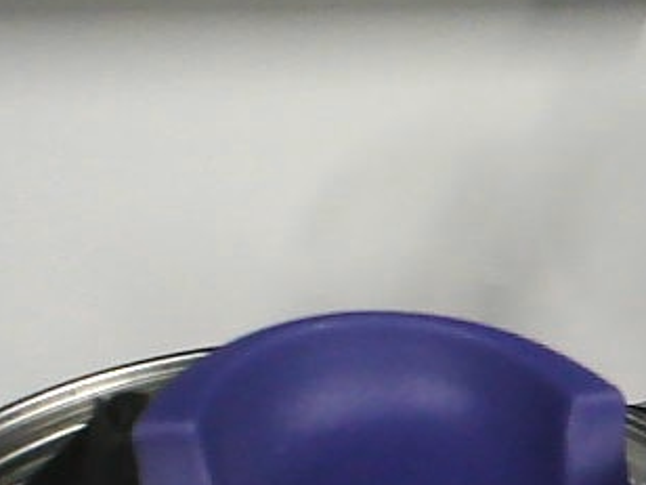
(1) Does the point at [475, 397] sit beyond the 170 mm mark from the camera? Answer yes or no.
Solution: No.
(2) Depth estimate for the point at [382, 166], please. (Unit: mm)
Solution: ~525 mm.
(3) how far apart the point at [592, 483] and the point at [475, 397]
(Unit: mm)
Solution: ~19 mm.
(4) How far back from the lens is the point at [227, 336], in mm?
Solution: ~528 mm.
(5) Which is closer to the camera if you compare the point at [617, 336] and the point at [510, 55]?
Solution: The point at [510, 55].
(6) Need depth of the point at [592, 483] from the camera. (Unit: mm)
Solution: ~111 mm.
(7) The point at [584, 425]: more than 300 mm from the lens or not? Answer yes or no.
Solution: No.
